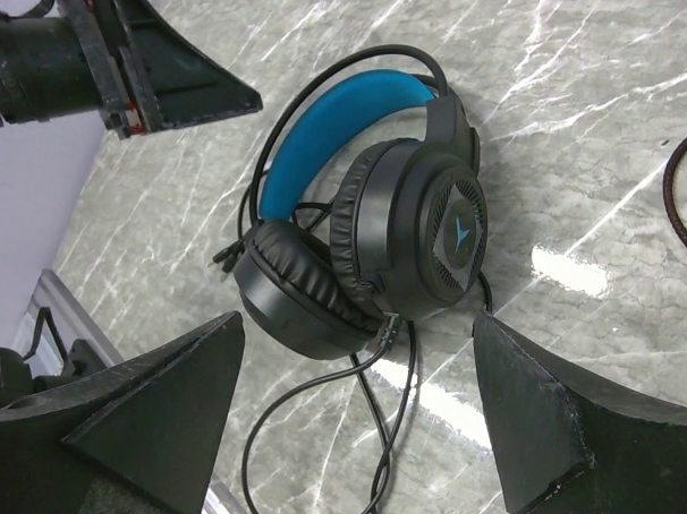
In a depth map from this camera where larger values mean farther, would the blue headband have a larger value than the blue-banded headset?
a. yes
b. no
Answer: a. yes
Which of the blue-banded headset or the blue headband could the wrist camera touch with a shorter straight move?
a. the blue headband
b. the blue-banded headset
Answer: b. the blue-banded headset
